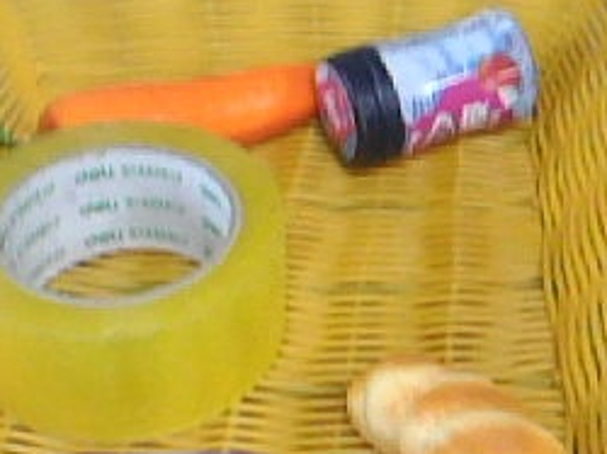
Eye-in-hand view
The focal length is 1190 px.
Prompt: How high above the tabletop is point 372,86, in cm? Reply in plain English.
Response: Its height is 4.6 cm.

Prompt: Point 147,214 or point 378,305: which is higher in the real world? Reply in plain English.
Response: Point 147,214 is higher.

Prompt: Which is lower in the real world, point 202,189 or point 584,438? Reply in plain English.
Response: Point 584,438 is lower.

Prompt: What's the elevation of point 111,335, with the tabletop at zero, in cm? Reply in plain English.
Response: Its height is 5.2 cm.

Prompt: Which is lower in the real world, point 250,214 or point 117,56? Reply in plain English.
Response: Point 117,56 is lower.

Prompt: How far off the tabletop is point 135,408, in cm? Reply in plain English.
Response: Its height is 2.0 cm.

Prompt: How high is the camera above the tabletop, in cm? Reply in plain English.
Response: It's 30.4 cm up.

